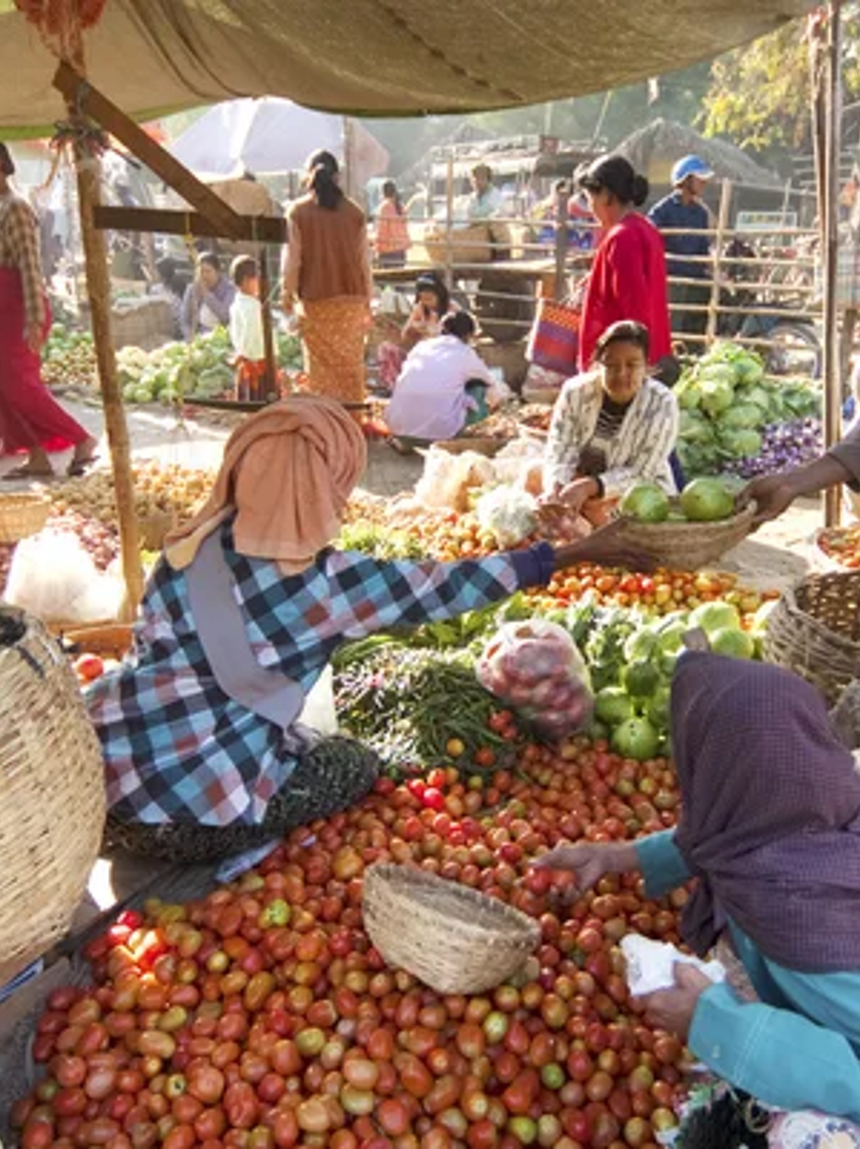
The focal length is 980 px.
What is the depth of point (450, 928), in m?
2.119
